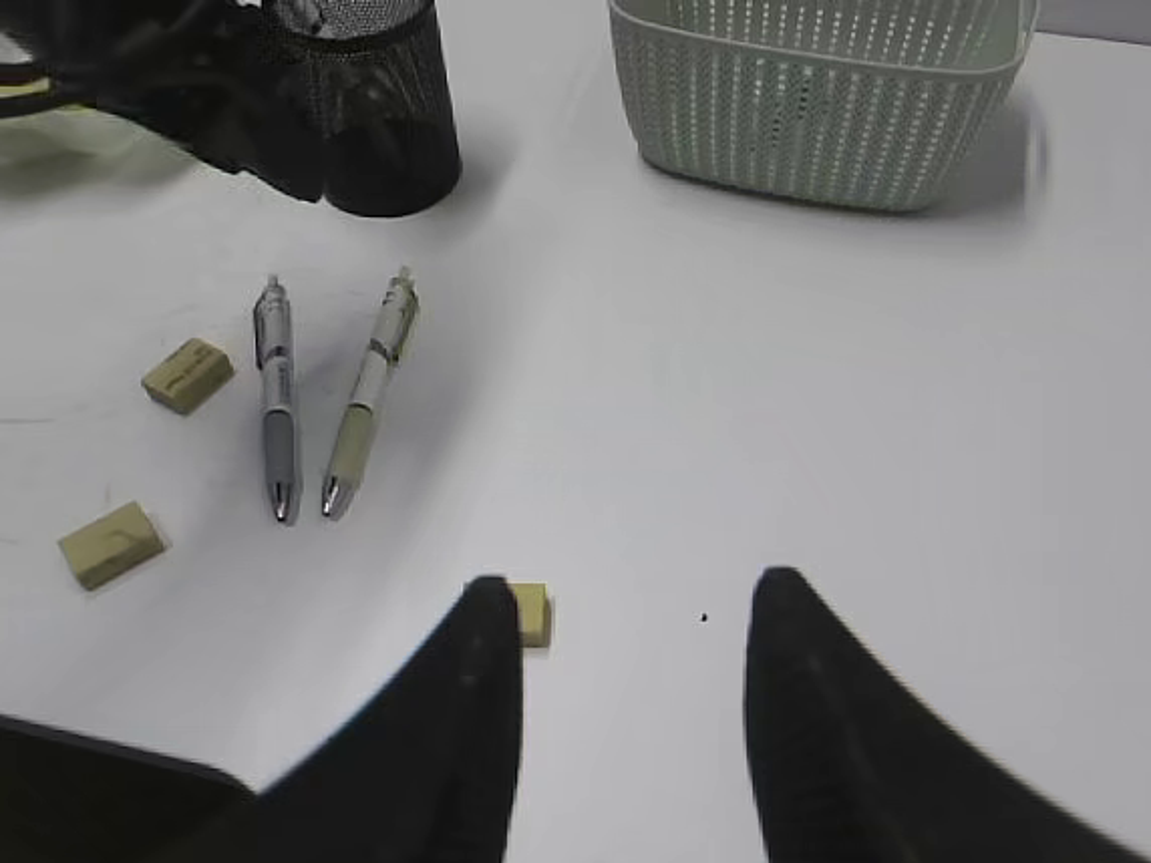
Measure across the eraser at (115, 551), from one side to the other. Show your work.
Physical size ≈ 2.2 cm
Edges: (99, 521), (125, 571)
Size in pixels = sqrt((125 - 99)^2 + (571 - 521)^2) = 56 px
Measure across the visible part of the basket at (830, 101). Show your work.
Physical size ≈ 18.5 cm
Edges: (624, 105), (999, 105)
Size in pixels = 999 - 624 = 375 px
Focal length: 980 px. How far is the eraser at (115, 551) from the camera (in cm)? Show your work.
Depth = focal length * physical size / size in pixels = 980 * 2.2 / 56 = 38.5 cm
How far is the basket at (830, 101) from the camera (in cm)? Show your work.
Depth = focal length * physical size / size in pixels = 980 * 18.5 / 375 = 48.3 cm
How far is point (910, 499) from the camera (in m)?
0.41
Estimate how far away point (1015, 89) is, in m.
0.59
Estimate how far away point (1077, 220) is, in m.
0.52
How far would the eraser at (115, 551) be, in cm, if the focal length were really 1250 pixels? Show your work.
Depth = focal length * physical size / size in pixels = 1250 * 2.2 / 56 = 49.1 cm
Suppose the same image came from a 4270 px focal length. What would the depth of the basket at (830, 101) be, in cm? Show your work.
Depth = focal length * physical size / size in pixels = 4270 * 18.5 / 375 = 210.7 cm
